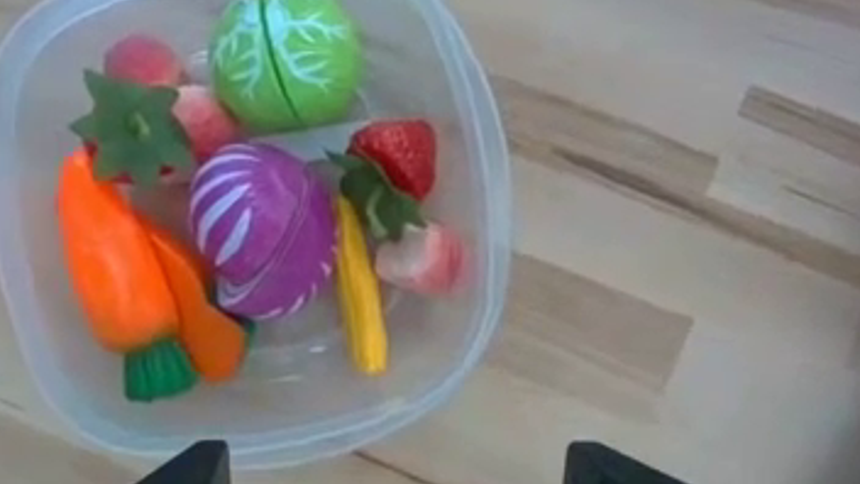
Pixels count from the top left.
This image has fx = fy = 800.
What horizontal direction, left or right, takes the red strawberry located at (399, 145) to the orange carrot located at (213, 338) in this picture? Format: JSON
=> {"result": "left"}
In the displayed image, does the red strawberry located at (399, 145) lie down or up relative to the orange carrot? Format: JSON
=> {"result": "up"}
